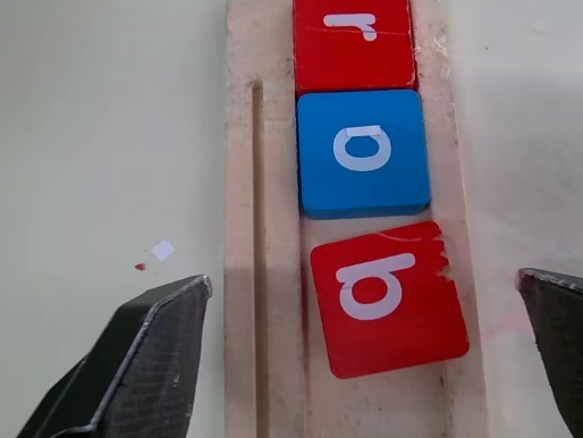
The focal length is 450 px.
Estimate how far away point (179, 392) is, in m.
0.079
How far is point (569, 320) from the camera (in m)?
0.079
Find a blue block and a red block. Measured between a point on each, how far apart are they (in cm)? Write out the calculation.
Blue block: pixel (362, 149), depth ≈ 10.6 cm
Red block: pixel (390, 308), depth ≈ 9.7 cm
Offset in the image plane ≈ 3.7 cm
Depth offset = 10.6 - 9.7 = 0.9 cm
Distance = √(offset in the image plane² + depth offset²) = √(3.7² + 0.9²) = 3.8 cm
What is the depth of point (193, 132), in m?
0.119
